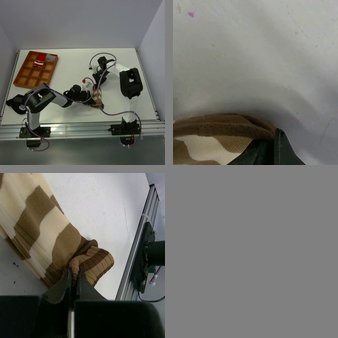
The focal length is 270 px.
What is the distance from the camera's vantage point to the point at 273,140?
4.91 inches

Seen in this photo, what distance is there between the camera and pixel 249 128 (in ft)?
0.487

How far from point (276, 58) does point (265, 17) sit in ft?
0.066

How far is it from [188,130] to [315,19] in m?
0.108

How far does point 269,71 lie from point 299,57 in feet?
0.060

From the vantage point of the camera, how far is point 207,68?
15.0cm

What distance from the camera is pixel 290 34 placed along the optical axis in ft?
0.394

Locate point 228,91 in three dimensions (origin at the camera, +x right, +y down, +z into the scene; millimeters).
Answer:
(-15, 5, 153)

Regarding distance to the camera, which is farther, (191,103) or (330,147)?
(191,103)

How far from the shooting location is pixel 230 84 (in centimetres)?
14.9

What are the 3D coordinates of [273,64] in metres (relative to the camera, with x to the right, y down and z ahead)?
(0.009, -0.009, 0.132)

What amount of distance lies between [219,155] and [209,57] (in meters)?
0.067

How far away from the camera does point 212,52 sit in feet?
0.468

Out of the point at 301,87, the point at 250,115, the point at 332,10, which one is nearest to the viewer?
the point at 332,10

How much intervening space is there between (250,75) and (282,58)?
0.022 m

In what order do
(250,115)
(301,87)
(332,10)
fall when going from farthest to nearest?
(250,115)
(301,87)
(332,10)

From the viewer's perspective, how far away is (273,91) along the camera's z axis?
140 mm

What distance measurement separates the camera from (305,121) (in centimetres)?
14.1

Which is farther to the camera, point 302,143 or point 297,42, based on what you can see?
point 302,143

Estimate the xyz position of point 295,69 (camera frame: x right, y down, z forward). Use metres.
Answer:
(0.019, -0.006, 0.128)

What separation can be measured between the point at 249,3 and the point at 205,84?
0.057 metres

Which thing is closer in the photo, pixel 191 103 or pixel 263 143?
pixel 263 143

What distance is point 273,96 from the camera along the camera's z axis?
0.465 ft
